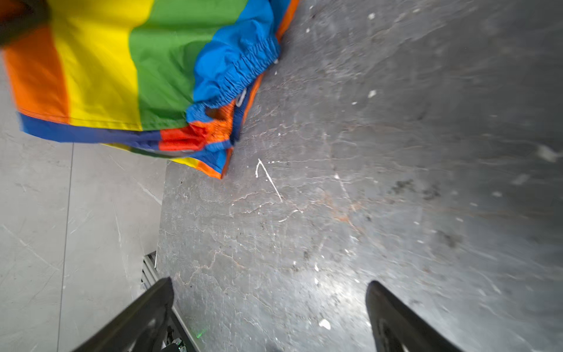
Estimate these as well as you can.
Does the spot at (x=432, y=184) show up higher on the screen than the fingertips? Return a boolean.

True.

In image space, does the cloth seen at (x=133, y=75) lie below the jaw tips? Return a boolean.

False.

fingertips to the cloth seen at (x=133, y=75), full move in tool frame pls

It's 0.154 meters left, 0.082 meters up and 0.193 meters forward in the gripper's frame.

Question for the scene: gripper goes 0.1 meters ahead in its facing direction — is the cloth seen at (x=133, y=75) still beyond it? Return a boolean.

True

